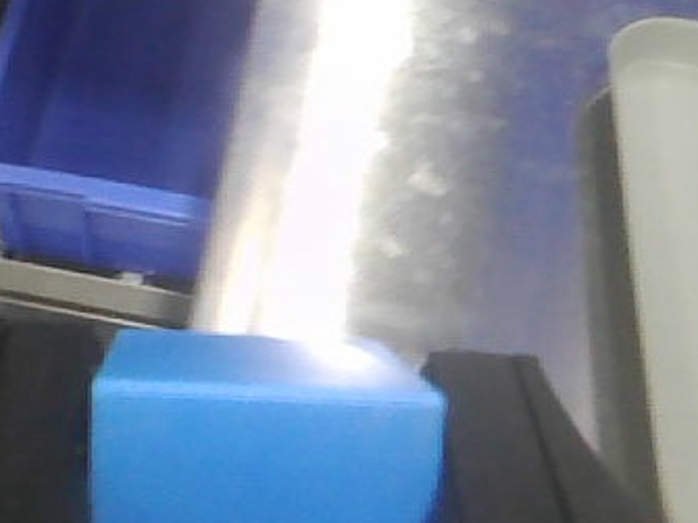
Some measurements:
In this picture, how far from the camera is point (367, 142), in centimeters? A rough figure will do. Approximately 39 cm
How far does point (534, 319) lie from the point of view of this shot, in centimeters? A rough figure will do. Approximately 35 cm
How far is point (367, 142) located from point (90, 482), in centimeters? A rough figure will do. Approximately 30 cm
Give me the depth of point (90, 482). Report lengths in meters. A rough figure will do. Approximately 0.09 m
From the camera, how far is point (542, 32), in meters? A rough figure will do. Approximately 0.44 m
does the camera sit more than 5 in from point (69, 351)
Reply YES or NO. NO
